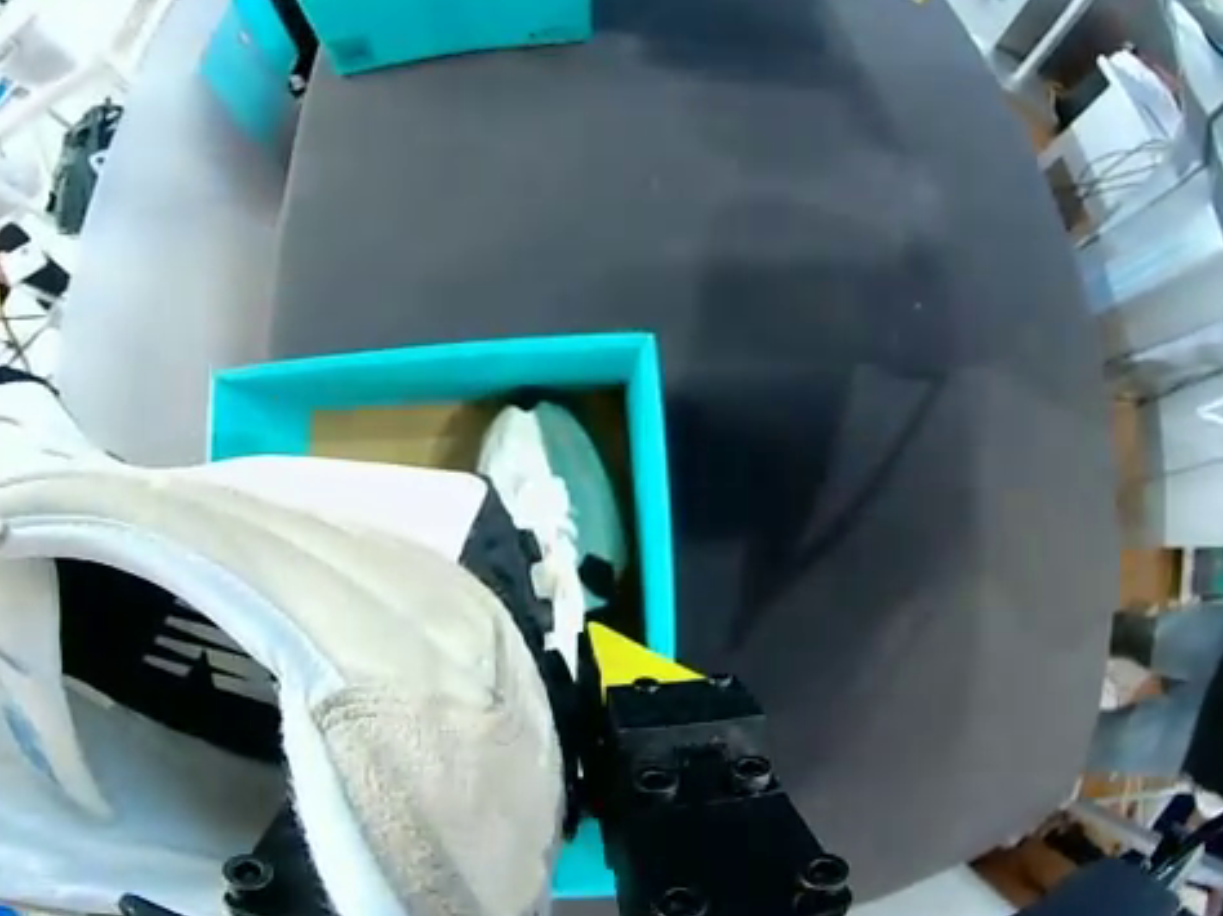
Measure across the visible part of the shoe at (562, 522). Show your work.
True size ≈ 15.0 cm
Endpoints: (517, 409), (597, 607)
Size in the image = √((597 − 517)² + (607 − 409)²) = 214 px
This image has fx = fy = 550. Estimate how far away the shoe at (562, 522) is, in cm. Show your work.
Distance = focal length × true size / size in the image = 550 × 15.0 / 214 = 38.6 cm
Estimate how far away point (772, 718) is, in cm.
39.9
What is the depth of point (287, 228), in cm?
50.6
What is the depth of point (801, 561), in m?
0.419
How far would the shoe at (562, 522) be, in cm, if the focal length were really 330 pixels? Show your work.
Distance = focal length × true size / size in the image = 330 × 15.0 / 214 = 23.1 cm
